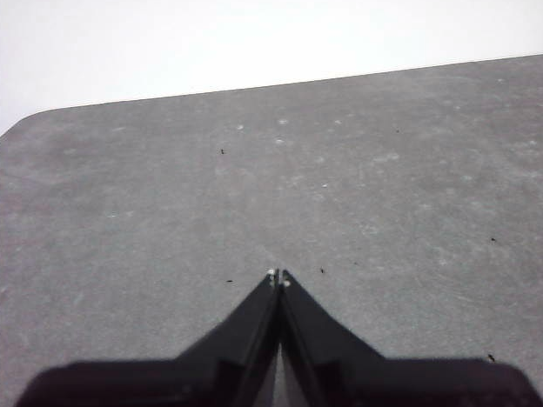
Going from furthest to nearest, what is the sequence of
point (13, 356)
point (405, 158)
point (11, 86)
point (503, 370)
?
point (11, 86)
point (405, 158)
point (13, 356)
point (503, 370)

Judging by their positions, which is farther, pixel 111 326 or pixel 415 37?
pixel 415 37

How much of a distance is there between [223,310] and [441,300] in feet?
0.507

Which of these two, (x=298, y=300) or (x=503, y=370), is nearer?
(x=503, y=370)

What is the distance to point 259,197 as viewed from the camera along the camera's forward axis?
1.358 ft

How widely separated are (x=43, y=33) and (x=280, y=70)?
1.337 feet

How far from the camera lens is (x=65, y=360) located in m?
0.261

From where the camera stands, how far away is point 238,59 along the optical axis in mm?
730

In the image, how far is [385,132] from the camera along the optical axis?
532 mm

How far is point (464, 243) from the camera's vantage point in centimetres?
32.4

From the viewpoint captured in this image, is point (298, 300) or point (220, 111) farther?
point (220, 111)

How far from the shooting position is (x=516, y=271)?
11.52 inches

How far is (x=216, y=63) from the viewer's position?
28.63 inches

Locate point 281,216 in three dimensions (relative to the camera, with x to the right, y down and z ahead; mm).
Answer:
(10, 13, 381)

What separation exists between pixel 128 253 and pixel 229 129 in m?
0.290

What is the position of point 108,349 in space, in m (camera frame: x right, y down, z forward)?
(-0.108, 0.097, 0.266)

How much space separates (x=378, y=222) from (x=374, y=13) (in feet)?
1.706

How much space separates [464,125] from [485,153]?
0.089 metres

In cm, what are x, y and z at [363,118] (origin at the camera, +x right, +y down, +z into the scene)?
(13.6, -12.5, 58.2)

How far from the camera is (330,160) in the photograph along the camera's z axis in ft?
1.561

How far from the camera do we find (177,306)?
0.959ft

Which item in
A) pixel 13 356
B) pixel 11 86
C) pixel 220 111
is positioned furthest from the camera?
pixel 11 86

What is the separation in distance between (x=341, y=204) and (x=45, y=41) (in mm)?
597
